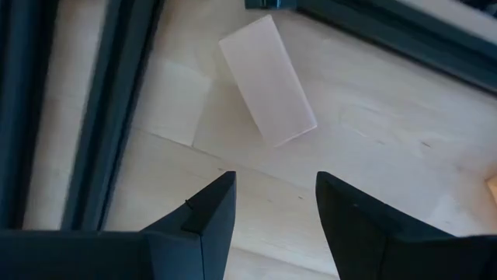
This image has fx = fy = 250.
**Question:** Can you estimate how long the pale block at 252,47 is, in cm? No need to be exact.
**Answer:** 6

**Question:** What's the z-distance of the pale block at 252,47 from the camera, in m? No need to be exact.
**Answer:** 0.13

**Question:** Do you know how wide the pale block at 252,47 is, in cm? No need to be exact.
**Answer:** 3

